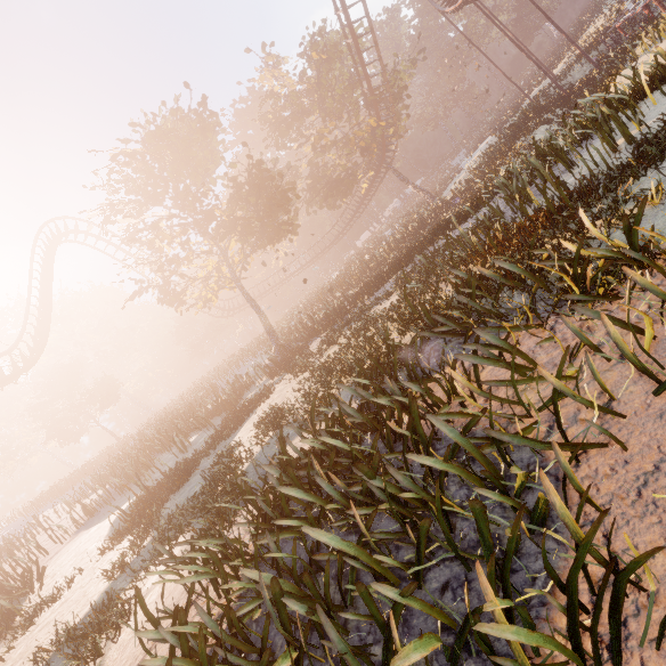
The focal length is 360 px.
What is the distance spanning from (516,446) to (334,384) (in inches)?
245

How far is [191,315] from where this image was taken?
2093 inches

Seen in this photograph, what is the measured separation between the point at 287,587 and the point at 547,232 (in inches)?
265

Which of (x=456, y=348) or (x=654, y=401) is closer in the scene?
(x=654, y=401)

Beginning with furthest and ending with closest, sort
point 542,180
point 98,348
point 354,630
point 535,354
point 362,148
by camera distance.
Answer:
point 98,348 → point 362,148 → point 542,180 → point 535,354 → point 354,630

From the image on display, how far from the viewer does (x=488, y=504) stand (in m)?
2.83

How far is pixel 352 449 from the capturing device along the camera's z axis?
4.33 meters

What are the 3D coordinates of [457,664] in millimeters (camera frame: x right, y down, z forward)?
(716, 1897, 2070)

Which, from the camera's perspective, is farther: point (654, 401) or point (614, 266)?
point (614, 266)

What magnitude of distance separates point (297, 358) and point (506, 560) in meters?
15.0

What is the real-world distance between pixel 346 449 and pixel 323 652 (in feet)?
6.98

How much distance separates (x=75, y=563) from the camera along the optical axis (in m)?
12.2

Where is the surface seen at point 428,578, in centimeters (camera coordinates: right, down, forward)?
(71, 182, 268)

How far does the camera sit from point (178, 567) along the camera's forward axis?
4.26 m

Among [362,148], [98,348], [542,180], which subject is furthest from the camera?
[98,348]

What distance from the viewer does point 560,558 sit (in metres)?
2.13

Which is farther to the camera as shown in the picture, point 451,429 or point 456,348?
point 456,348

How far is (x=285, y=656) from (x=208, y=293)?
74.3ft

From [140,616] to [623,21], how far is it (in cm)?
3772

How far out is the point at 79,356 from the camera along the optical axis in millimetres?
49090

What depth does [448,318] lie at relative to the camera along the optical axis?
6320 millimetres

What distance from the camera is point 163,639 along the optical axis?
165 inches

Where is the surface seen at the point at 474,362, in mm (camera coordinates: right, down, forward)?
(1461, 301, 3736)
